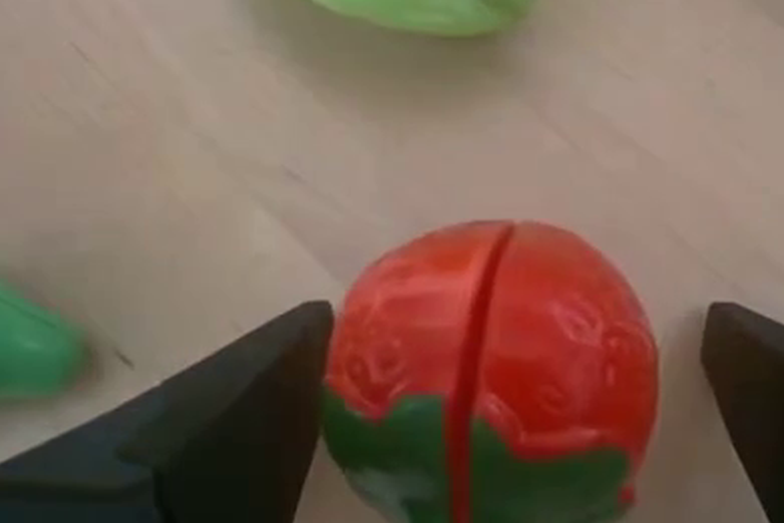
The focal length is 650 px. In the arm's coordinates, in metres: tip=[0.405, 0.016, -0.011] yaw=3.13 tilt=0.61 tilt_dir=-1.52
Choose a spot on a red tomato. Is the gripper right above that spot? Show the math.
Red tomato: at (484, 391)
Spot straight below the gripper: (533, 332)
Error right in the image ≈ -0.007 m
Error up in the image ≈ -0.009 m
Image right, in the arm's axes = (cos(yaw), sin(yaw)) = (cos(3.13), sin(3.13)) = (-1.000, 0.012)
Image up, in the arm's axes = (-sin(yaw), cos(yaw)) = (-0.012, -1.000)
Move = error right · image right + error up · image up = -0.007 · (-1.000, 0.012) + (-0.009) · (-0.012, -1.000) = (0.007, 0.009) m
Goal = tip + move = (0.405, 0.016) + (0.007, 0.009) = (0.412, 0.025) m
Length of the move = √(0.007² + 0.009²) = 0.011 m
Lined up (within 0.02 m)? 0.011 < 0.02, so yes
